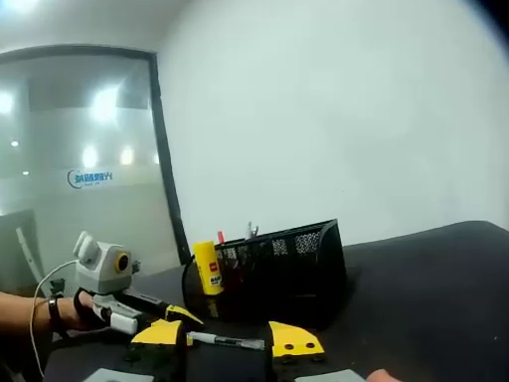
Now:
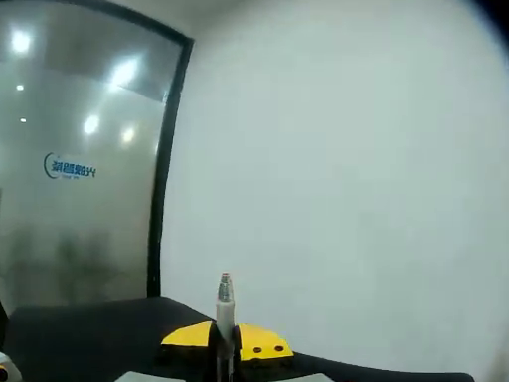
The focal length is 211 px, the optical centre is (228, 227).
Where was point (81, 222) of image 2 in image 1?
[109, 217]
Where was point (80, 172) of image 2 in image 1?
[99, 178]
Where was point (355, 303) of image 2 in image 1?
[338, 188]
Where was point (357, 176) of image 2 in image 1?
[301, 98]
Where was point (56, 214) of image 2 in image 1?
[87, 216]
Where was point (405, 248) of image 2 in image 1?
[356, 130]
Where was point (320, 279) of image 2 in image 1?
[304, 180]
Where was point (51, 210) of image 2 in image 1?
[82, 214]
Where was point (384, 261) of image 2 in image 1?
[344, 146]
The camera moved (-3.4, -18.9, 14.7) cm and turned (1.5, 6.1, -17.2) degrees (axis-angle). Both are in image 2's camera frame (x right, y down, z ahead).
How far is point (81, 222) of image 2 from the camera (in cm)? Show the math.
Same point in image 1: (109, 217)
Lens distortion: too large to triangulate
Depth by eye ≈ 70.8 cm
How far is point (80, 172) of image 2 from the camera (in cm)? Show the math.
Same point in image 1: (99, 178)
Lens distortion: too large to triangulate
Depth by eye ≈ 68.7 cm
